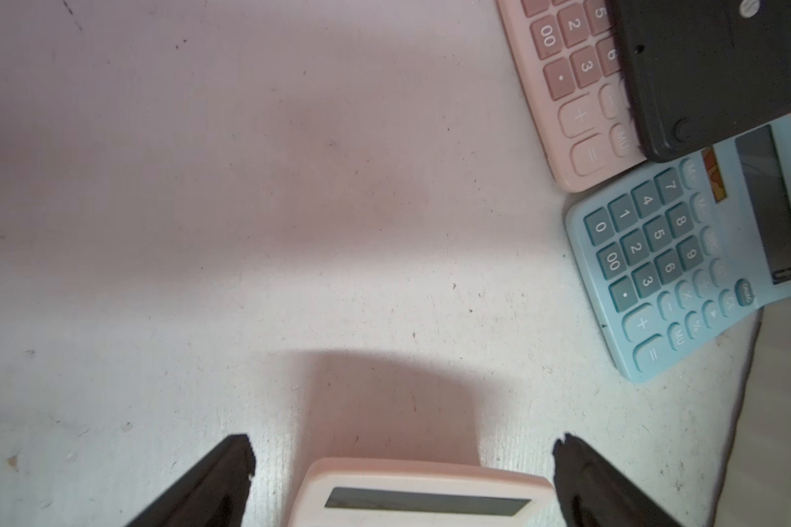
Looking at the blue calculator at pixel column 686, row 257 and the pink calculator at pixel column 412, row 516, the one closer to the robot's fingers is the pink calculator.
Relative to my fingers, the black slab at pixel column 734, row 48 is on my right.
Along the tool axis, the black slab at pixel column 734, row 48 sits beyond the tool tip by fourteen centimetres.
